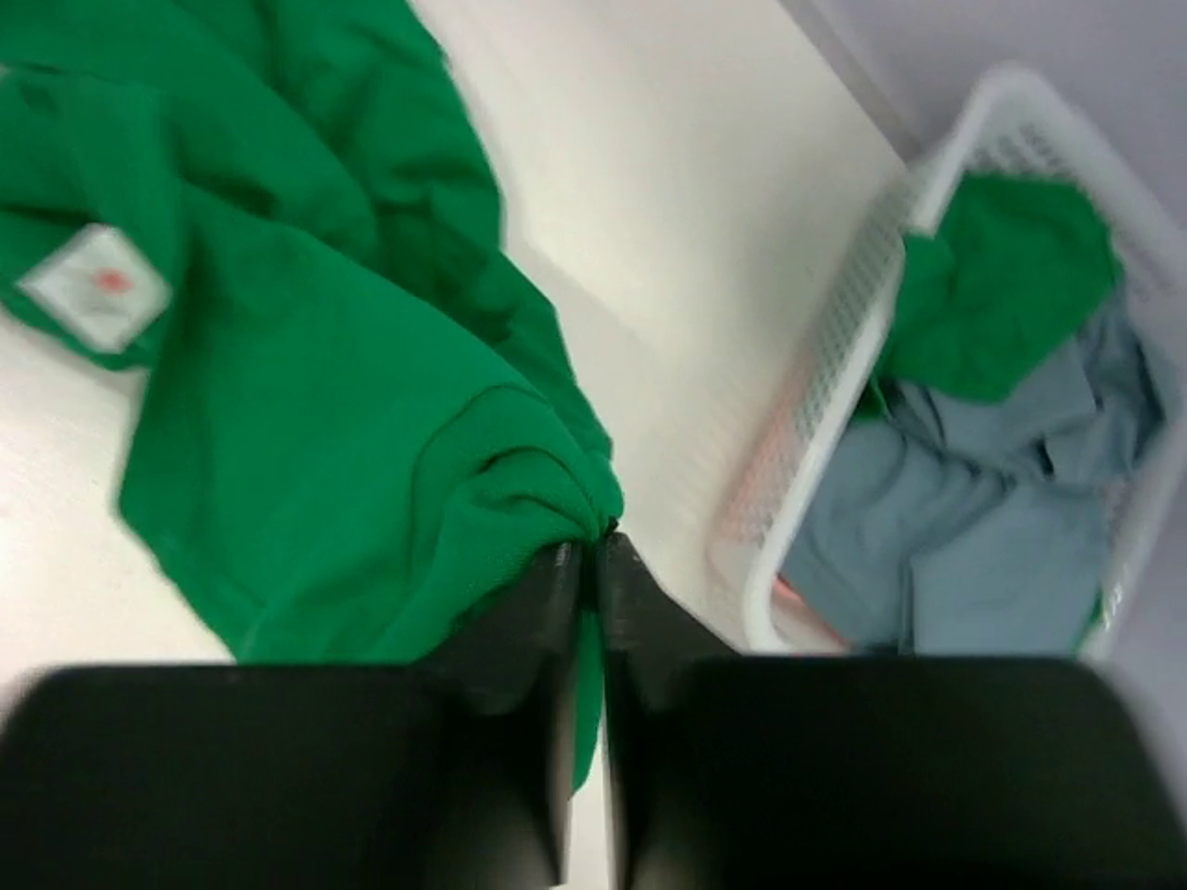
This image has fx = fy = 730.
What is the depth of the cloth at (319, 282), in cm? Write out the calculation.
Actual size ≈ 17.5 cm
Opposite edges: (128, 366), (500, 204)
Apparent size = √((500 - 128)² + (366 - 204)²) = 406 px
Distance from the camera = focal length · actual size / apparent size = 730 · 17.5 / 406 = 31.5 cm
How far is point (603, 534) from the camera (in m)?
0.14
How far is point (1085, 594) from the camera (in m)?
0.41
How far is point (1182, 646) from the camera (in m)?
0.42
